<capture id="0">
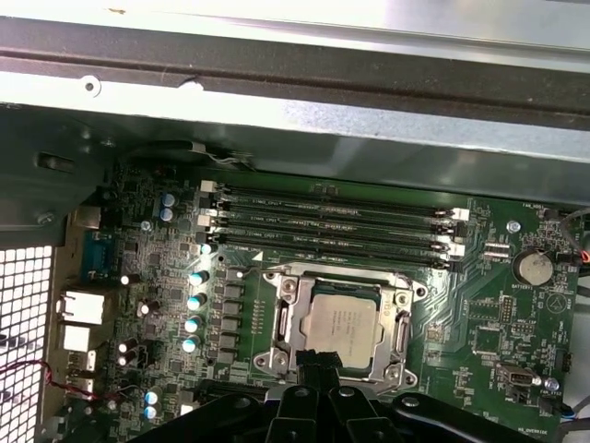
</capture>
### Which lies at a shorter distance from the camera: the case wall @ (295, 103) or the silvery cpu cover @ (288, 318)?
case wall

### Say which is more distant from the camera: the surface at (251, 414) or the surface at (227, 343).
surface at (227, 343)

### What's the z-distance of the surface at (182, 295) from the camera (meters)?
0.232

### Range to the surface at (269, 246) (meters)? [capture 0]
0.229

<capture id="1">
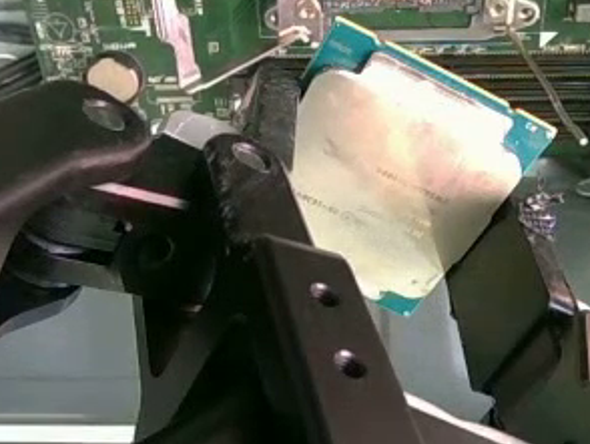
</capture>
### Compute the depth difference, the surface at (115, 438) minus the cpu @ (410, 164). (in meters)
0.080

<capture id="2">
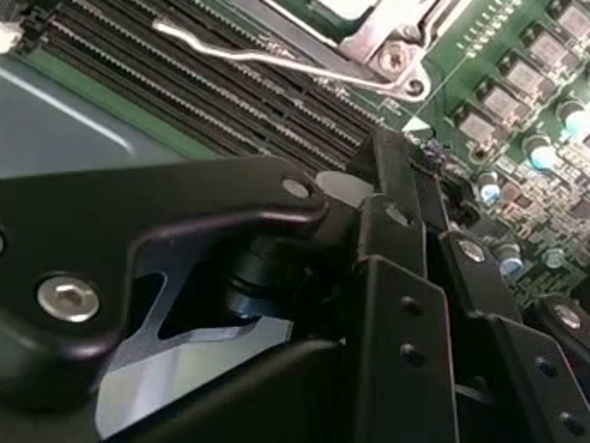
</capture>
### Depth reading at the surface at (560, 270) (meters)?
0.240

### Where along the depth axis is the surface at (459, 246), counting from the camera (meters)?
0.122

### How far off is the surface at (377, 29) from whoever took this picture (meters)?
0.187

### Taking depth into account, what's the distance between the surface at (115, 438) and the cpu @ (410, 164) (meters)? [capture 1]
0.127

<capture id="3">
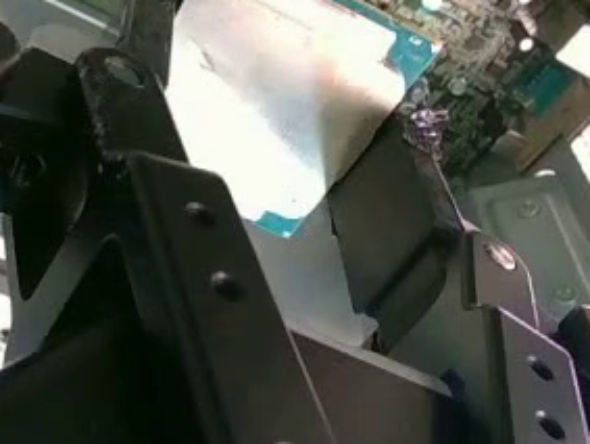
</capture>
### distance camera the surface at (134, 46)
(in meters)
0.122

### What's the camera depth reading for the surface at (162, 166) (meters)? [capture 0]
0.230

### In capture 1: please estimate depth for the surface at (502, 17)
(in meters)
0.291

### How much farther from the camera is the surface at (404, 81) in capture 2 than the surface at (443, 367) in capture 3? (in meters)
0.097

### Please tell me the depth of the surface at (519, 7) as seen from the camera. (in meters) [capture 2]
0.187

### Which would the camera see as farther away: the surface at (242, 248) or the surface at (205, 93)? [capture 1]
surface at (205, 93)

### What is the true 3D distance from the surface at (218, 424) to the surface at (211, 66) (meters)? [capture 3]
0.091

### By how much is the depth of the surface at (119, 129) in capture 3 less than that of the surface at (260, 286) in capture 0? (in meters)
0.130

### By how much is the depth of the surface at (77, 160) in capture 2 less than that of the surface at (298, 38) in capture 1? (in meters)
0.100

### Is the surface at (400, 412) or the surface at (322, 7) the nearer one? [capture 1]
surface at (400, 412)

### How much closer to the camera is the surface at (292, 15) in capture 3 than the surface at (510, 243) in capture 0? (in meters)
0.080

